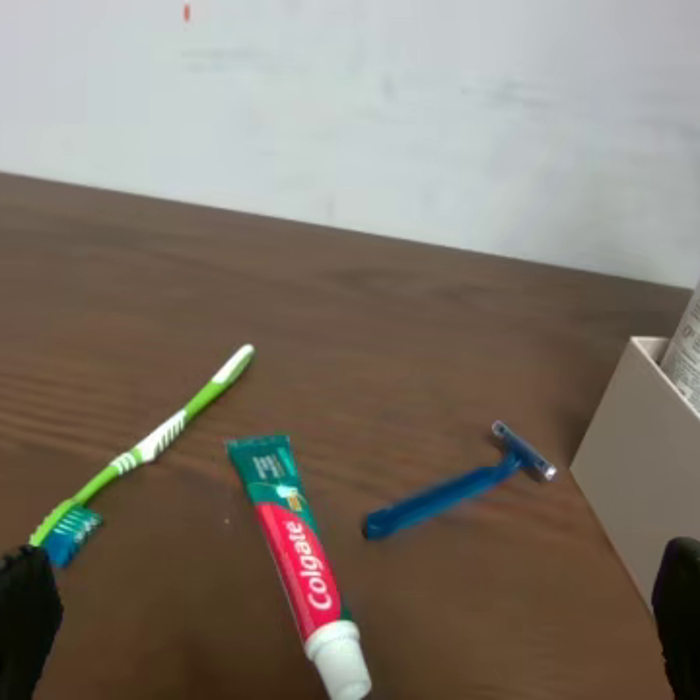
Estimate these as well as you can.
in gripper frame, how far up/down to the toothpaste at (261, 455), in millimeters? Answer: down by 118 mm
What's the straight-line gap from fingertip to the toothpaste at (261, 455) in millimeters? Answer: 233 mm
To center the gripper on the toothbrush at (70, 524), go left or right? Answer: left
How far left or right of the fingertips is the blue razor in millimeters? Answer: right by 52 mm
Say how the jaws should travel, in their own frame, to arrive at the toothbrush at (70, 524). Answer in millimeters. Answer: left by 119 mm / down by 118 mm / forward by 144 mm
